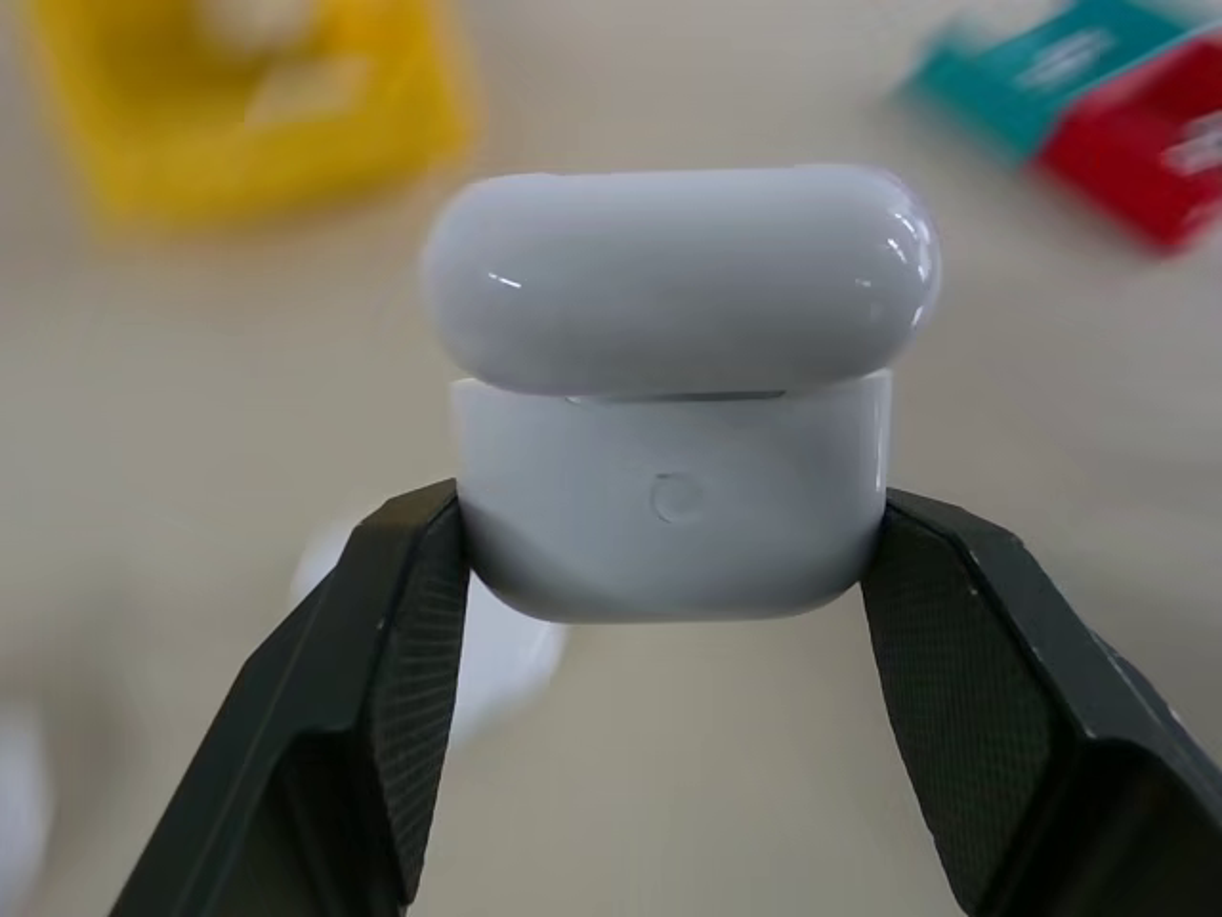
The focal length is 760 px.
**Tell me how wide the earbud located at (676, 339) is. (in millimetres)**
about 49 millimetres

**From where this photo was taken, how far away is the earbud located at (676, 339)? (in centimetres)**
about 7.3 centimetres

